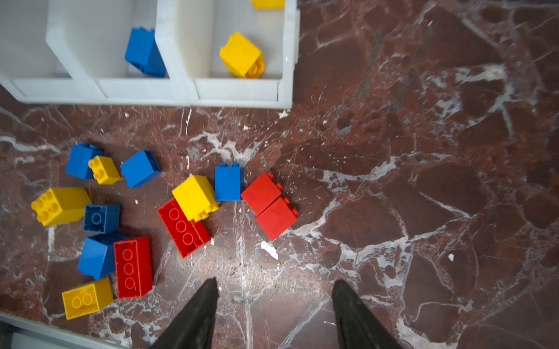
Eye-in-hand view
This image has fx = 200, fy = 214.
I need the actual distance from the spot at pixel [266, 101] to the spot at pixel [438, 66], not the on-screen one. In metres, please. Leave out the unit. 0.204
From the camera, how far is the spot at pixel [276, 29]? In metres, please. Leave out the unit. 0.250
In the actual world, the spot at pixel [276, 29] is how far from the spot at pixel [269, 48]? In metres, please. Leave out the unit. 0.024
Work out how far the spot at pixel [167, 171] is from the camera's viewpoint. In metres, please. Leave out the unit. 0.264
